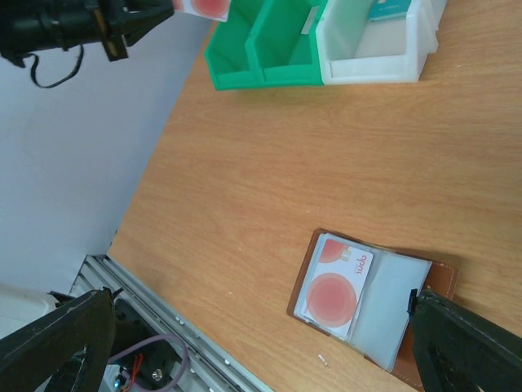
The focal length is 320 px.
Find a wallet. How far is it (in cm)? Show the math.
Position in the image: (369, 322)
Endpoints: (355, 347), (387, 248)
Apparent span = sqrt((387 - 355)**2 + (347 - 248)**2) = 104 px
True span ~ 9.9 cm
Depth = focal length * true span / apparent span = 320 * 9.9 / 104 = 30.5 cm
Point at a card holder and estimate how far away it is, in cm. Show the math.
Position in the image: (395, 273)
Endpoints: (354, 348), (387, 248)
Apparent span = sqrt((387 - 354)**2 + (348 - 248)**2) = 105 px
True span ~ 9.8 cm
Depth = focal length * true span / apparent span = 320 * 9.8 / 105 = 29.9 cm
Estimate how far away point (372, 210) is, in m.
0.346
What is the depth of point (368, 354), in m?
0.277
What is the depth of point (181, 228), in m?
0.553
